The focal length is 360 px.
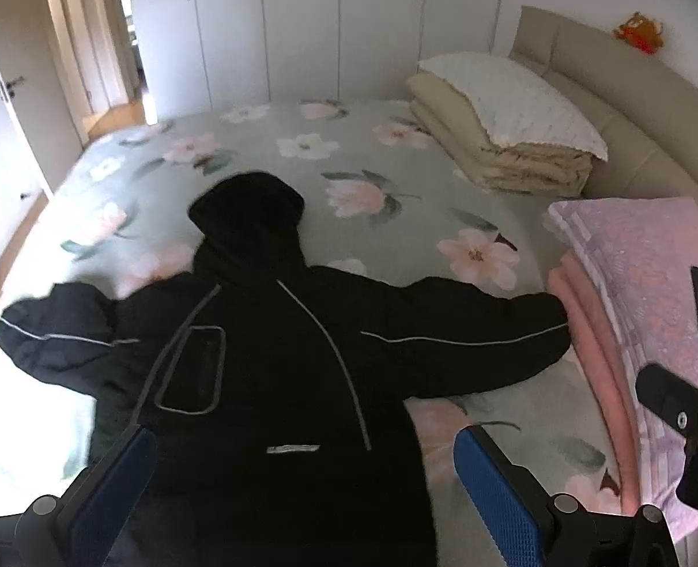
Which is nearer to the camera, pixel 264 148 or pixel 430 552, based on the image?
pixel 430 552

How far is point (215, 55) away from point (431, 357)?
2023 millimetres

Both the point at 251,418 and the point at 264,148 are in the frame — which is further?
the point at 264,148

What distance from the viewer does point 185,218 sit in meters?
0.837

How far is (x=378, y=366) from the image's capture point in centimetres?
58.5

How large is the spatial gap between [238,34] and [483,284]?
188.5cm

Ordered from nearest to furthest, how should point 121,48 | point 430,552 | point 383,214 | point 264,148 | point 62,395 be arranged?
1. point 430,552
2. point 62,395
3. point 383,214
4. point 264,148
5. point 121,48

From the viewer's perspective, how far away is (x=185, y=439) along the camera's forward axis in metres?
0.467

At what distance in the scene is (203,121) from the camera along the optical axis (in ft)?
4.045

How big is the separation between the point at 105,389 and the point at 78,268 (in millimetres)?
407

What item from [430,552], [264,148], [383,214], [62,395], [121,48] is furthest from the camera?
[121,48]

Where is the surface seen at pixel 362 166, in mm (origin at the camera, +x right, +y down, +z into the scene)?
(45, -353, 1037)

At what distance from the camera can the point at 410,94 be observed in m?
2.066

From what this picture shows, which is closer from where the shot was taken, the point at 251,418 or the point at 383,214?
the point at 251,418

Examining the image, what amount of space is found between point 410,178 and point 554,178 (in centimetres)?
49.9

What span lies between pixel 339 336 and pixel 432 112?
1.002 metres

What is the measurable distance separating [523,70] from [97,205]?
152.3 centimetres

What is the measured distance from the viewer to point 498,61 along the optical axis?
1076 millimetres

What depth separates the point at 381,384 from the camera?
1.848 feet

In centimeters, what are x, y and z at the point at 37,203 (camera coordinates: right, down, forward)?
(-225.2, -69.0, 182.8)

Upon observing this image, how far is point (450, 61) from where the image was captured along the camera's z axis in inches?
45.56

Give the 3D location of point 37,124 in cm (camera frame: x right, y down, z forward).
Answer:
(-210.0, -122.4, 158.5)

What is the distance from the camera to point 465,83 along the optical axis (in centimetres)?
103.8
